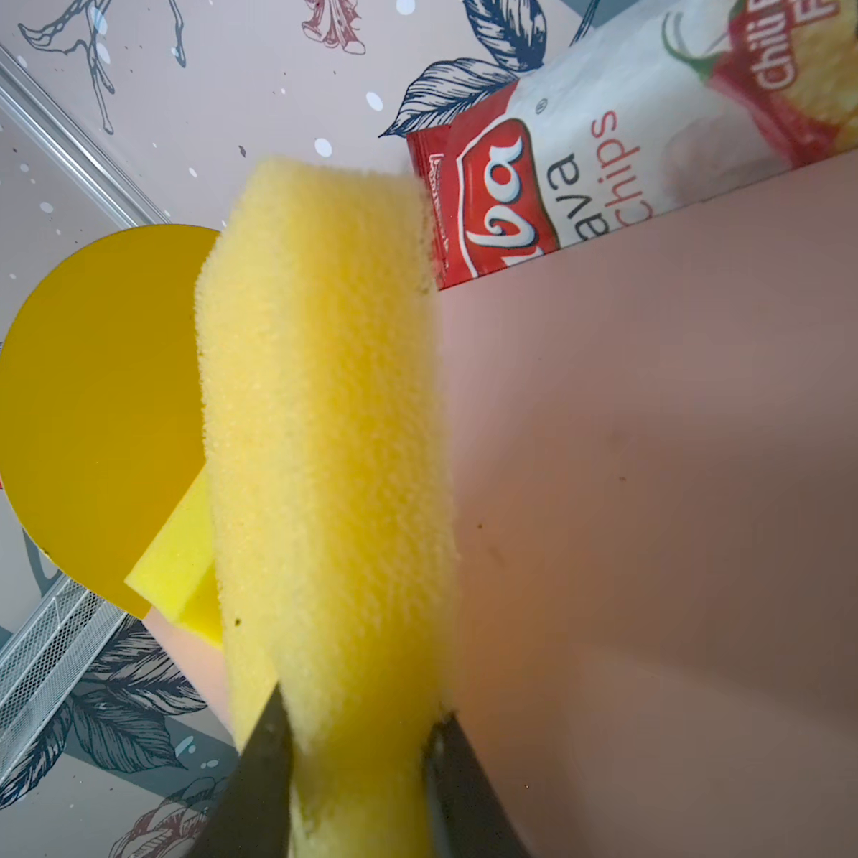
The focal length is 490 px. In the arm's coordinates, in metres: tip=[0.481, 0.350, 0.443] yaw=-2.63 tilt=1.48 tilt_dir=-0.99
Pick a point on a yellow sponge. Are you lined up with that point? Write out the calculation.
Yellow sponge: pixel (327, 447)
Going straight down, the gripper lands at: (426, 755)
Gap right in the picture ≈ 0.027 m (measured in the arm's xy plane; from this camera angle, the point appears left of the landing spot)
Gap up in the picture ≈ 0.009 m
Picture right, in the arm's axes = (cos(yaw), sin(yaw)) = (cos(-2.63), sin(-2.63)) = (-0.872, -0.490)
Picture up, in the arm's axes = (-sin(yaw), cos(yaw)) = (0.490, -0.872)
Move = gap right × picture right + gap up × picture up = 0.027 × (-0.872, -0.490) + 0.009 × (0.490, -0.872) = (-0.019, -0.021) m
Goal = tip + move = (0.481, 0.350) + (-0.019, -0.021) = (0.462, 0.329) m
Length of the move = √((-0.019)² + (-0.021)²) = 0.028 m
Lined up (within 0.02 m)? 0.028 ≥ 0.02, so no
